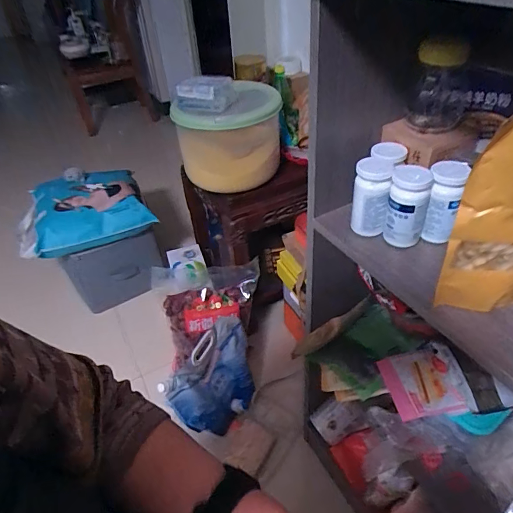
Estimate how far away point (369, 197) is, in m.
0.56
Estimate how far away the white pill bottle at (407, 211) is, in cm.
56.4
